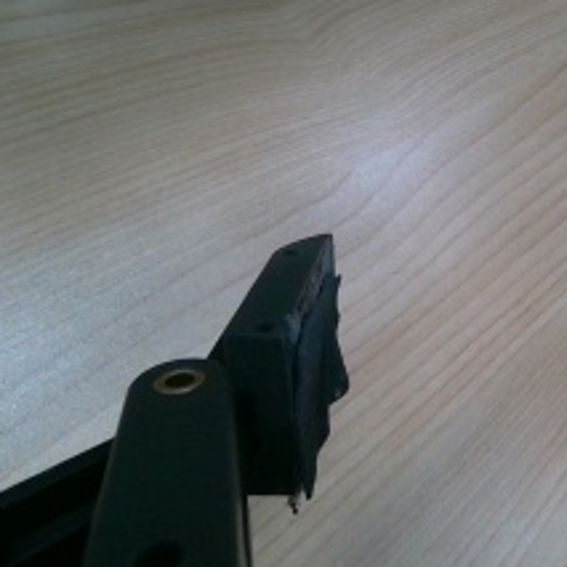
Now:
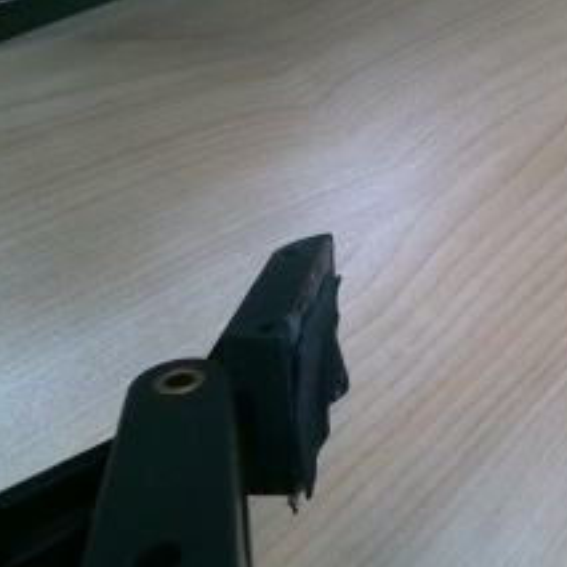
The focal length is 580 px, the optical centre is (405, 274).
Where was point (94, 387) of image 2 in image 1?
[83, 291]
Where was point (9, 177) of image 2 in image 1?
[3, 87]
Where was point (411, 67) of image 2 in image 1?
[404, 10]
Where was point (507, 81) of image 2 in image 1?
[500, 29]
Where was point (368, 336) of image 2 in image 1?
[355, 262]
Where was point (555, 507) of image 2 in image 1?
[534, 435]
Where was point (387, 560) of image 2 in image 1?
[367, 473]
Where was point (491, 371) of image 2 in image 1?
[475, 303]
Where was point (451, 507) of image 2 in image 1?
[431, 428]
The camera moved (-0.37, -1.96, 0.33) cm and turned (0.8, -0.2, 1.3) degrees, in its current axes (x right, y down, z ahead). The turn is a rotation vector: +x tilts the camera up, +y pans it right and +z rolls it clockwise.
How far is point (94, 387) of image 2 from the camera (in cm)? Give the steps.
Same point in image 1: (83, 291)
Lens distortion: small
Corrected for the turn = (83, 291) rotated by (-0.8, 0.2, -1.3) degrees = (86, 306)
Parallax in y = 306 − 387 = -81 px
Pixels from centre = 306 − 274 = 32 px
Depth = (focal length × move down − pixels from centre × move ahead) ÷ parallax = (580 × (-1.96) − 32 × 0.33) ÷ (-81) = (-1136.8 − 10.56) ÷ (-81) = -1147.36 ÷ (-81) = 14.2 cm
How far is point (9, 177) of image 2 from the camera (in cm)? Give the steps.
Same point in image 1: (3, 87)
Lens distortion: small
Corrected for the turn = (3, 87) rotated by (-0.8, 0.2, -1.3) degrees = (4, 105)
Parallax in y = 105 − 177 = -72 px
Pixels from centre = 105 − 274 = -169 px
Depth = (focal length × move down − pixels from centre × move ahead) ÷ parallax = (580 × (-1.96) − (-169) × 0.33) ÷ (-72) = (-1136.8 − (-55.77)) ÷ (-72) = -1081.03 ÷ (-72) = 15.0 cm
